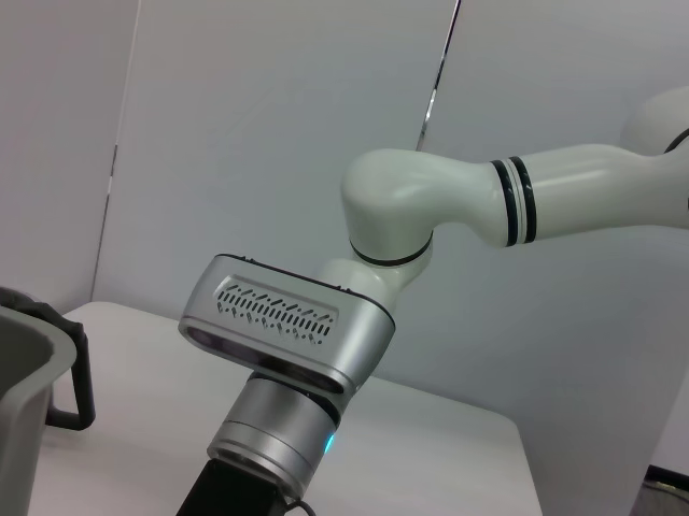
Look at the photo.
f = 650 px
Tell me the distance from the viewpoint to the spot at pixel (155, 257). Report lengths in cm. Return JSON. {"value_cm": 88.2}
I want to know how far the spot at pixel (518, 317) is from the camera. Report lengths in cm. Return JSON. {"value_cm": 83.3}
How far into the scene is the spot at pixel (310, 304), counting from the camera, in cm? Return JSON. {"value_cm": 38.7}
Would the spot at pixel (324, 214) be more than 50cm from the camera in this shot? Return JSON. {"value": true}
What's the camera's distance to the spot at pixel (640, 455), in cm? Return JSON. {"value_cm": 85.0}
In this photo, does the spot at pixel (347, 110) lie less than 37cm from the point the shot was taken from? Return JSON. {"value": false}
